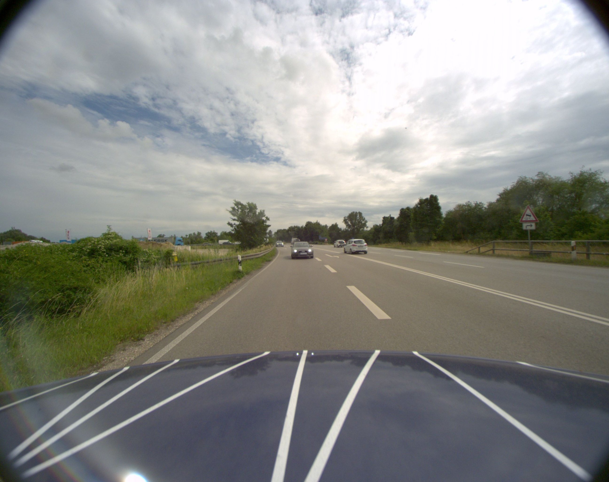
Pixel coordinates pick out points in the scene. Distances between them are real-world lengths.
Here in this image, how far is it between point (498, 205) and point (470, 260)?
81.0 feet

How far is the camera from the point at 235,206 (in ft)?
101

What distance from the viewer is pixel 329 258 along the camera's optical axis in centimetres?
1883

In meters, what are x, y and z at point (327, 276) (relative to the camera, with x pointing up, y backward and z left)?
(-1.49, -9.65, -0.98)

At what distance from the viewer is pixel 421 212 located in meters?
34.7

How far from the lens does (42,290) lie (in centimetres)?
450

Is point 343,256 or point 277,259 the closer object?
point 277,259

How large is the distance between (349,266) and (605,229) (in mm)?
24103

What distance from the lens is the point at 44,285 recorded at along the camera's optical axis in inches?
175

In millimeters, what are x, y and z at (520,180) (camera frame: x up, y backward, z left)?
(9379, -31768, -31898)

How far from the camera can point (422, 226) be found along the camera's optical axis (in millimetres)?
34119

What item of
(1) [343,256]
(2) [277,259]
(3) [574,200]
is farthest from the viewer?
(3) [574,200]

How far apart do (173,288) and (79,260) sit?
696cm

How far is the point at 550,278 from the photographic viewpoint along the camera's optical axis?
7906 mm

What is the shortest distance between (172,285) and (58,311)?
2556mm

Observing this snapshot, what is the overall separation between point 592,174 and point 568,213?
541cm

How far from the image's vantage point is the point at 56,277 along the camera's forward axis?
14.6 feet

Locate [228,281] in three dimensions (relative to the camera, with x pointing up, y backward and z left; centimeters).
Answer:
(-149, -846, 305)

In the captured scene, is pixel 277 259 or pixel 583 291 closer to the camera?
pixel 583 291

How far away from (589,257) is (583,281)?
6935 millimetres

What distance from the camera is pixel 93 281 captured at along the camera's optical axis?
5.28 metres

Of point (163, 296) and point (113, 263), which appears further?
point (113, 263)

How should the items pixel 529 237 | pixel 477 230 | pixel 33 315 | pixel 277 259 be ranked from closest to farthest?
1. pixel 33 315
2. pixel 277 259
3. pixel 529 237
4. pixel 477 230
